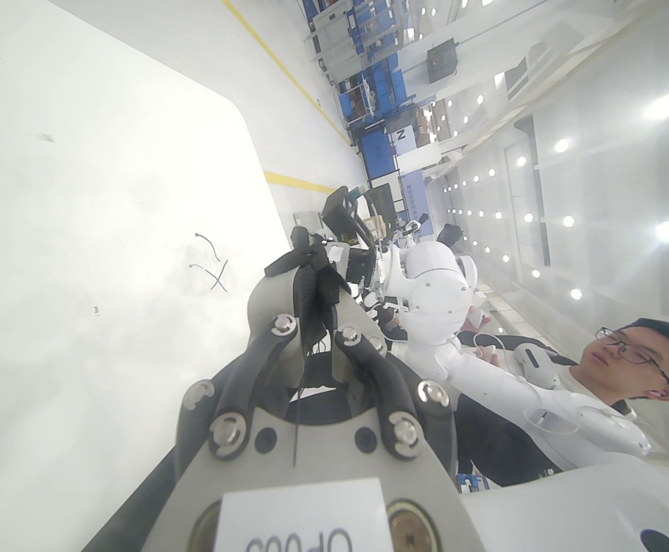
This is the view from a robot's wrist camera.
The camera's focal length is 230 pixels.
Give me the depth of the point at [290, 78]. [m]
2.931m

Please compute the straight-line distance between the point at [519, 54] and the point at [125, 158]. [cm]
694.8cm

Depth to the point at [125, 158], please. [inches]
13.6in

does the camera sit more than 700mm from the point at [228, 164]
no

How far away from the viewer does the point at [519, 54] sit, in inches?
172.8in

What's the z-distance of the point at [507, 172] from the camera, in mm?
5563mm

